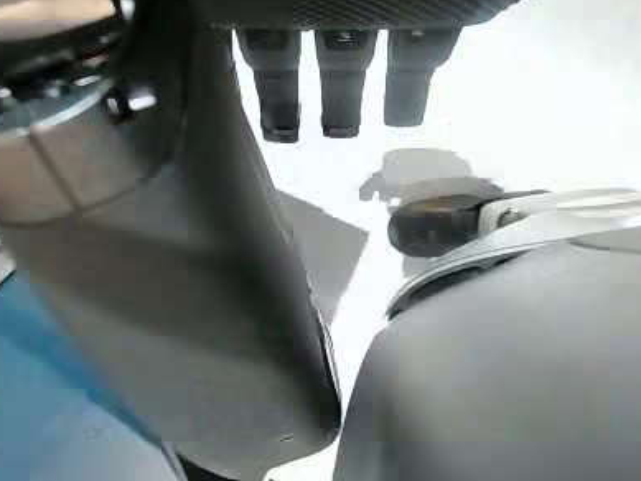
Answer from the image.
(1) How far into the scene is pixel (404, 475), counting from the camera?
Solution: Looking through the camera, pixel (404, 475) is about 7.6 centimetres away.
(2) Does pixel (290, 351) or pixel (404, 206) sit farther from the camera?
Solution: Comparing pixel (404, 206) and pixel (290, 351), the more distant object is pixel (404, 206).
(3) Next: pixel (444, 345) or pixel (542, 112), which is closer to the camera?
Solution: Of pixel (444, 345) and pixel (542, 112), the shallower in depth is pixel (444, 345).
